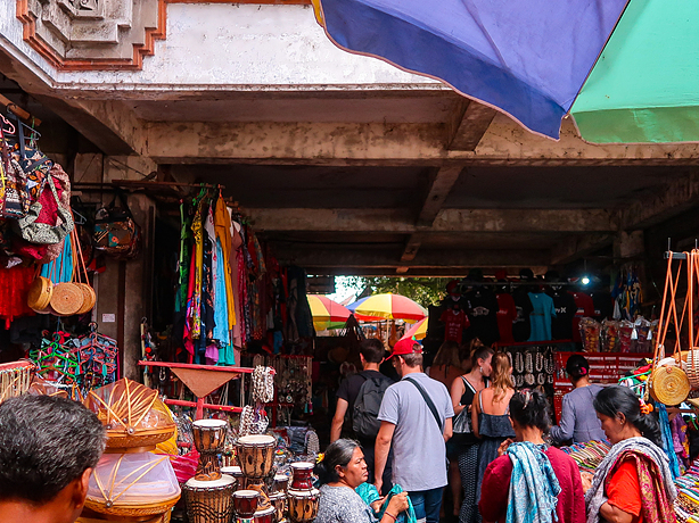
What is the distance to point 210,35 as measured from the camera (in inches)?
185

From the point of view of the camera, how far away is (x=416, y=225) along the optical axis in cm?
980

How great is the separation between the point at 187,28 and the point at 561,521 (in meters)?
3.80

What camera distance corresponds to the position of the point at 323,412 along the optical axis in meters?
11.9

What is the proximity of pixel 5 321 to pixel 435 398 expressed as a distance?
319 cm

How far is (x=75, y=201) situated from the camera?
5.74 metres

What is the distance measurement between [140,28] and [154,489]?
10.1 ft

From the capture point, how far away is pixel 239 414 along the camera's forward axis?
14.1 feet

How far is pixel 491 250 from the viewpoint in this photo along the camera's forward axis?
13.0 metres

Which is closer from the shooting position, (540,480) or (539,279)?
(540,480)

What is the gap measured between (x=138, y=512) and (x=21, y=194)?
2073mm

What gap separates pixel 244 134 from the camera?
6.23 m

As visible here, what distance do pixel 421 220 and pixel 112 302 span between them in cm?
472

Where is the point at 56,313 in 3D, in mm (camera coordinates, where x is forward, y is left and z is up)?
(4850, 2024, -358)

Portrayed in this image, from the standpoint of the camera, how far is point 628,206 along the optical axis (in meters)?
9.45

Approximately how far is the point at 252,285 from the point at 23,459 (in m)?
5.94

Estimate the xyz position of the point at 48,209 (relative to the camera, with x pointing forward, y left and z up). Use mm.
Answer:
(4456, 1909, 328)

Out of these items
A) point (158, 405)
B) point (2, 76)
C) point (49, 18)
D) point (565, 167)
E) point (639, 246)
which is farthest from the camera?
point (639, 246)

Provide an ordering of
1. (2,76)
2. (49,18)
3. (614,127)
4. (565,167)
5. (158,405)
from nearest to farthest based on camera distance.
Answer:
1. (614,127)
2. (158,405)
3. (49,18)
4. (2,76)
5. (565,167)

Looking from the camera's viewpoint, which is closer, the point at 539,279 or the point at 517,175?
the point at 517,175

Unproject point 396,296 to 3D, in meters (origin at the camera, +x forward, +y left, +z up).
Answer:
(13.07, -0.89, -0.65)

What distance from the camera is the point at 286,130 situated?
622 cm

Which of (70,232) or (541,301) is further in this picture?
(541,301)
